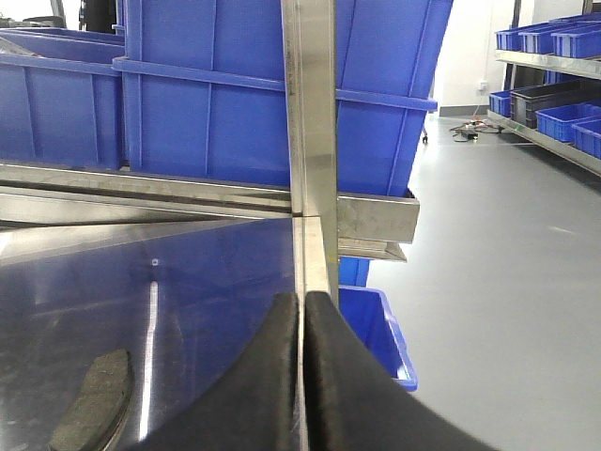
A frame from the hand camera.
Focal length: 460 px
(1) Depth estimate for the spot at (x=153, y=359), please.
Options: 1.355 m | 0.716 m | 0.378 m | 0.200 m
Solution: 0.378 m
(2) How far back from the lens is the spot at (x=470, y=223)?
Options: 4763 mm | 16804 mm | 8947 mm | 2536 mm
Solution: 2536 mm
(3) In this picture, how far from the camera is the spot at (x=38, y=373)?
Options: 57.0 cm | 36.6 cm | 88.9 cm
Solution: 36.6 cm
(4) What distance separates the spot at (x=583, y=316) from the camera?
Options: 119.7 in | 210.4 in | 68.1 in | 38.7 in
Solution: 68.1 in
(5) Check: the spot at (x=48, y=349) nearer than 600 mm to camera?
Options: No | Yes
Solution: Yes
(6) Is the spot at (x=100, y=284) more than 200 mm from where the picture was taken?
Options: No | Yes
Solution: Yes
